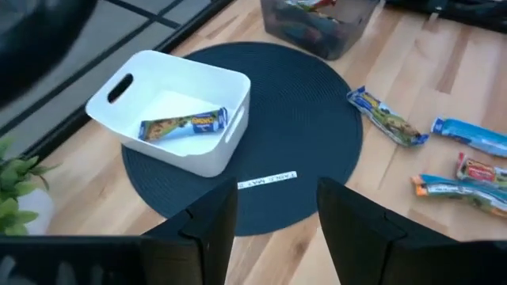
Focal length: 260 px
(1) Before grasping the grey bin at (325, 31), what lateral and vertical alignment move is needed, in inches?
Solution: 4.4 in to the right and 3.5 in up
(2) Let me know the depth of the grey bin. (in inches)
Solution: 17.5 in
